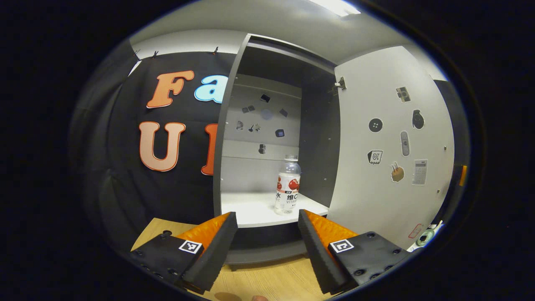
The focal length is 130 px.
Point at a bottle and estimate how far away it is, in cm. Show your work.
Pixel: (289, 179)
Edges: (277, 183), (299, 186)
Size in the image = √((299 - 277)² + (186 - 183)²) = 22 px
Real size ≈ 5.9 cm
Depth = focal length · real size / size in the image = 130 · 5.9 / 22 = 34.9 cm
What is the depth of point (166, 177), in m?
0.556
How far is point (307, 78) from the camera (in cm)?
50.0
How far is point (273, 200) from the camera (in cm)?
46.7
